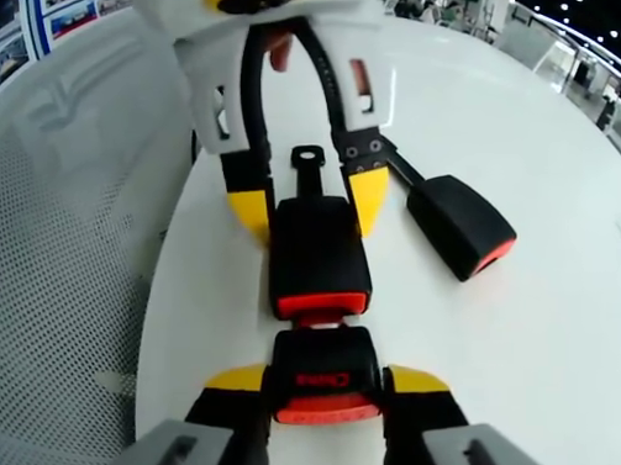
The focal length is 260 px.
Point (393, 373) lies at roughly 90 mm from the camera.
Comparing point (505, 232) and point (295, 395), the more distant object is point (505, 232).
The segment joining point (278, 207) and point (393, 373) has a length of 112 mm.
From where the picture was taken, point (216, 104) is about 109 mm away.
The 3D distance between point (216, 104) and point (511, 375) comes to 227 mm.
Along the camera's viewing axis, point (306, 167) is 203 mm out.
